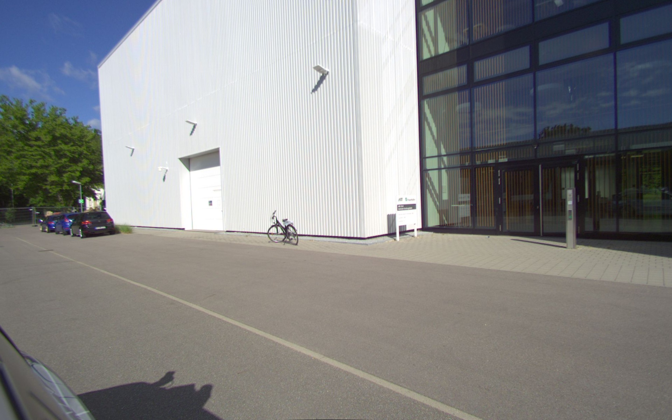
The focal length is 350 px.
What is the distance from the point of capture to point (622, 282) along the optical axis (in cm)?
547

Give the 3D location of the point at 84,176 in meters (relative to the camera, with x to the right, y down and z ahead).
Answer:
(-31.94, -4.05, 45.28)

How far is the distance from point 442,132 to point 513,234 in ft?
14.8

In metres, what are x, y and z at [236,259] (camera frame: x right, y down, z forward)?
(-2.66, 1.38, 9.85)

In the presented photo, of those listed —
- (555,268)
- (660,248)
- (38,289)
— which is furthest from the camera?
(660,248)

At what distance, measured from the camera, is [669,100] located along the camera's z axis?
940cm

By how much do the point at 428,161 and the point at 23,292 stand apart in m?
13.3

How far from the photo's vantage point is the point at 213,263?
30.6 feet

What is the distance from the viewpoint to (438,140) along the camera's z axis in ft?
51.5

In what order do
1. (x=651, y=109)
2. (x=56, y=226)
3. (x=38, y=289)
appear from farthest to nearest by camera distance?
(x=56, y=226)
(x=651, y=109)
(x=38, y=289)

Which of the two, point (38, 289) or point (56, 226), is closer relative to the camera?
point (38, 289)

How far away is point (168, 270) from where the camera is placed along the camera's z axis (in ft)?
28.7

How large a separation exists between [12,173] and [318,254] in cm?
5443

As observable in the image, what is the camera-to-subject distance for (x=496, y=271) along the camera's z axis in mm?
6636

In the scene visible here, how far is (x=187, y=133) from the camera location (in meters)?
20.5

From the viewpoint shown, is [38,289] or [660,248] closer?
[38,289]

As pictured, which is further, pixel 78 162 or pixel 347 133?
pixel 78 162

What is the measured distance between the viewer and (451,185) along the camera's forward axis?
16550 millimetres

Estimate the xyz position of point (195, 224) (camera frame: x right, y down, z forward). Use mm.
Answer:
(-8450, 966, 21736)

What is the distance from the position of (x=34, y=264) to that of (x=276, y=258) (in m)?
7.99

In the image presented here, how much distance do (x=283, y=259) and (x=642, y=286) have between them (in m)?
7.22

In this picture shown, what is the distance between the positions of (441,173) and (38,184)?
51.3 m

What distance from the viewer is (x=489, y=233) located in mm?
12631
